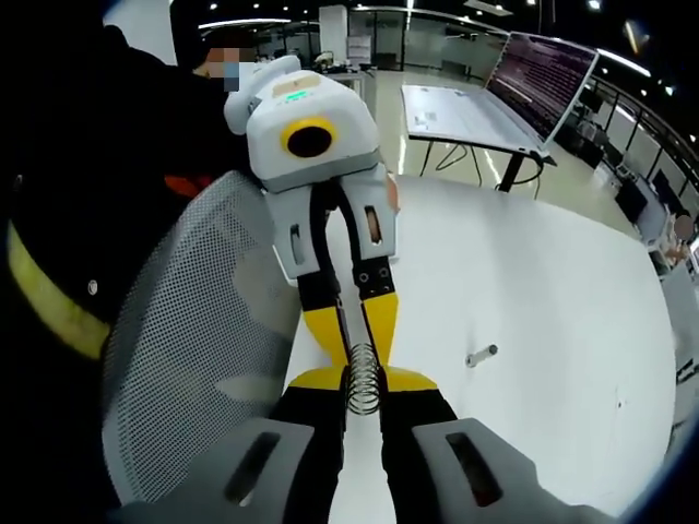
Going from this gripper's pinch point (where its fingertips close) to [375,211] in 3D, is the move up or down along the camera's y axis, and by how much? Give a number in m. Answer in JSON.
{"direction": "up", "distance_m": 0.097}

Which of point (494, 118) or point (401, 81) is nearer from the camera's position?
point (494, 118)

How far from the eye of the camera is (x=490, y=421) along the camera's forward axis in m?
0.198

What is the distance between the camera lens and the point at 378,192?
0.146 meters

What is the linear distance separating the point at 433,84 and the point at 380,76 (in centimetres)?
117.7

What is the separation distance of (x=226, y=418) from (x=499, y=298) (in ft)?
1.289

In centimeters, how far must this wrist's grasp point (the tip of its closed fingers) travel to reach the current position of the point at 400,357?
14.5

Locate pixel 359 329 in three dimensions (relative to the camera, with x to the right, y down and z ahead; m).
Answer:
(0.002, 0.078, 0.278)

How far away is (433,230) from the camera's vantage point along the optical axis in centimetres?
36.6

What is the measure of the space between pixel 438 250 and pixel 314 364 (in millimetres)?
243

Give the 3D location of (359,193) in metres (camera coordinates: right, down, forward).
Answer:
(0.001, -0.047, 0.146)

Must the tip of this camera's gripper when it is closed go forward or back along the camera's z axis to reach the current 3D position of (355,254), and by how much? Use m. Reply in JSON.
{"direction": "forward", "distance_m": 0.020}

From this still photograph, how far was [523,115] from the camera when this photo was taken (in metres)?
0.295

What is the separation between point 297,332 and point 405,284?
157 mm

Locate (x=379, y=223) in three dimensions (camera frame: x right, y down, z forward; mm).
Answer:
(13, -27, 143)

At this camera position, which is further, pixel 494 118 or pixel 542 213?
pixel 542 213

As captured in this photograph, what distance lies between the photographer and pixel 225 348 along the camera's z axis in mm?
216

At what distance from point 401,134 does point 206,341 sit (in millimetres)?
2586

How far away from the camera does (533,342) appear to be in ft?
0.815

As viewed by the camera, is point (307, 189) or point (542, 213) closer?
point (307, 189)

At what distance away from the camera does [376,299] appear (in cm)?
13.6

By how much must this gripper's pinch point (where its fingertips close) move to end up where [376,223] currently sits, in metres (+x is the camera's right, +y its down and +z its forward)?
(0.007, -0.089, 0.020)

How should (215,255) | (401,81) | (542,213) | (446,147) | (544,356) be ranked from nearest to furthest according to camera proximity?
(215,255)
(544,356)
(542,213)
(446,147)
(401,81)

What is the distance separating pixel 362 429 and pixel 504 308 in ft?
0.818

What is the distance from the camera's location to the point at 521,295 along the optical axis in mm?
292

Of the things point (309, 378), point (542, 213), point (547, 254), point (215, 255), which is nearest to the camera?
point (309, 378)

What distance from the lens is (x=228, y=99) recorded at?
0.297ft
